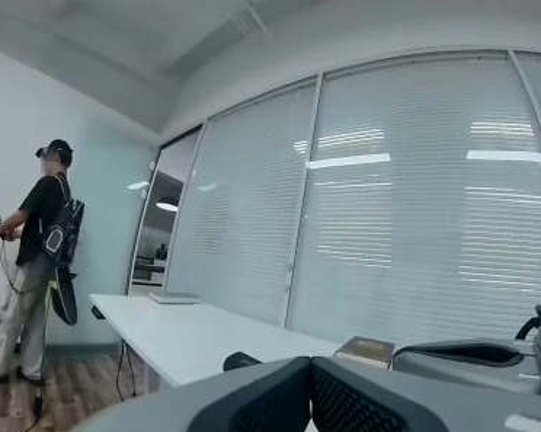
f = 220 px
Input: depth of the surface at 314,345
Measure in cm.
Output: 71.2
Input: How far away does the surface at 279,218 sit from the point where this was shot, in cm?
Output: 114.7
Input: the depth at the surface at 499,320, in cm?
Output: 44.8
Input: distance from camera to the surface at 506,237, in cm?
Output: 51.8
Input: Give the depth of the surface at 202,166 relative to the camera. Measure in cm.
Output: 178.7
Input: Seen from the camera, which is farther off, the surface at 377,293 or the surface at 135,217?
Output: surface at 135,217
